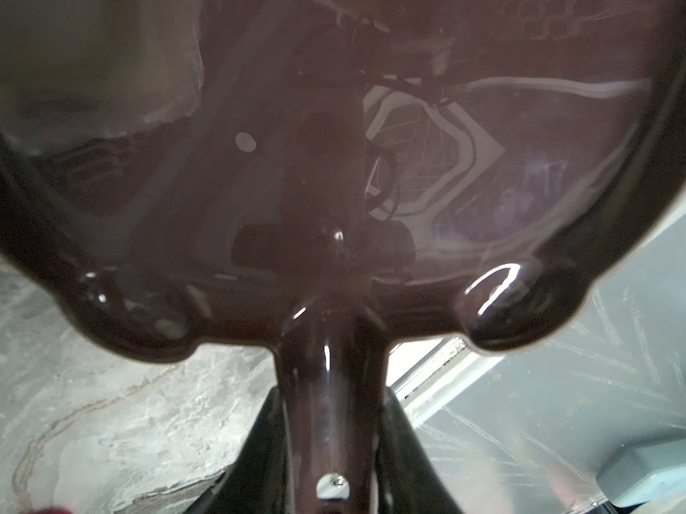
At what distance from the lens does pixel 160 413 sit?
15.2 cm

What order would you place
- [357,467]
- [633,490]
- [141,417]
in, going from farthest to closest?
[633,490] > [141,417] > [357,467]

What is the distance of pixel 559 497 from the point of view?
38.2 cm

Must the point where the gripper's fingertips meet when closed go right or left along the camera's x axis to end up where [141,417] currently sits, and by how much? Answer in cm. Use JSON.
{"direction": "left", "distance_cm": 10.1}

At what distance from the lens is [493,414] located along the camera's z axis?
0.224m

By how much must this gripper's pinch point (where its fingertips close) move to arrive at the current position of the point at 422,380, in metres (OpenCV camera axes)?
(0.053, 0.026, 0.090)

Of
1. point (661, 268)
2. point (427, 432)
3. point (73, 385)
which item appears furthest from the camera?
point (427, 432)

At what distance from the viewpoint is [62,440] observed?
0.147m

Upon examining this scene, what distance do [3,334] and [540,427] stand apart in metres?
0.350

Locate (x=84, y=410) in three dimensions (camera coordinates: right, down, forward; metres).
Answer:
(-0.125, 0.069, 0.139)

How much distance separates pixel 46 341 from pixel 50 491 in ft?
0.376

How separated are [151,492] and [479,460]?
25.6cm

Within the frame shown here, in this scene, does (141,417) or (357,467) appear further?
(141,417)

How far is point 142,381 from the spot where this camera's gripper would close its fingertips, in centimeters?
10.2

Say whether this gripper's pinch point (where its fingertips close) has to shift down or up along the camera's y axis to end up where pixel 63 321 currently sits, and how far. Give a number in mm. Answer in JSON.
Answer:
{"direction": "up", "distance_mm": 23}

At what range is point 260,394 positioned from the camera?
0.530 ft

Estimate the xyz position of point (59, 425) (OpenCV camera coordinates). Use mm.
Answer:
(-139, 77, 141)

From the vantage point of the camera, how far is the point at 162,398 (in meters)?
0.147

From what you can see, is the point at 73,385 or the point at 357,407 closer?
the point at 357,407

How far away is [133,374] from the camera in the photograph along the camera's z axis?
134mm

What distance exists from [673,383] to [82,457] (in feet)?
1.469

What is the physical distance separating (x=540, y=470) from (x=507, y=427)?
131 mm

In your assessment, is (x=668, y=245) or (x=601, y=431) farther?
(x=601, y=431)

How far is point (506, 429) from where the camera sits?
0.242m

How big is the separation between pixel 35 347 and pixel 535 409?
31.1 centimetres

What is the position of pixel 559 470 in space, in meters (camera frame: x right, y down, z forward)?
(0.234, 0.216, 0.329)

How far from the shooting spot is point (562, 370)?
0.694 feet
